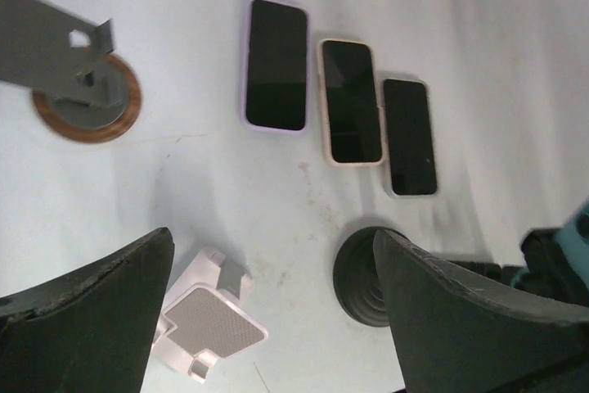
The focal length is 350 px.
Forward gap along the gripper's axis between gripper tips and the lilac-cased phone at (254, 127)? Reply in plain English.
The approach-axis offset between the TCP and the lilac-cased phone at (254, 127) is 0.212 m.
Give me the fingertip distance to the dark phone at (276, 51). Reply in plain English.
Right now, the dark phone at (276, 51) is 0.298 m from the gripper tips.
The lilac-cased phone at (254, 127) is to the right of the end effector, true?
No
